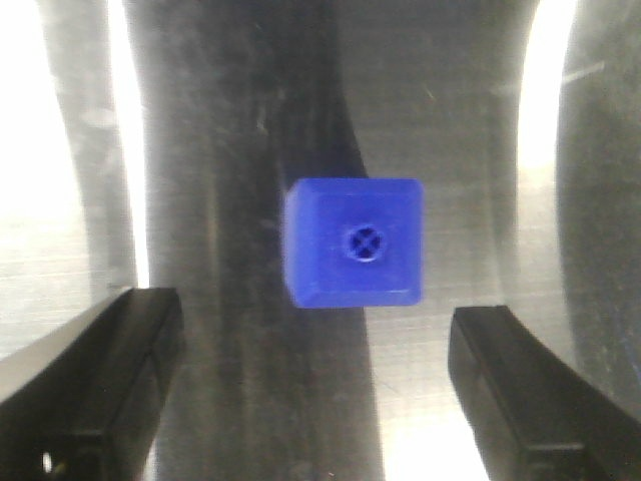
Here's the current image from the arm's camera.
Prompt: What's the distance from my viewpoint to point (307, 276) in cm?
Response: From the lens, point (307, 276) is about 16.2 centimetres away.

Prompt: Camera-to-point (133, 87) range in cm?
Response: Seen from the camera, point (133, 87) lies at a depth of 22.4 centimetres.

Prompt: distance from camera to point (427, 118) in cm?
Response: By my estimate, point (427, 118) is 24.1 centimetres from the camera.

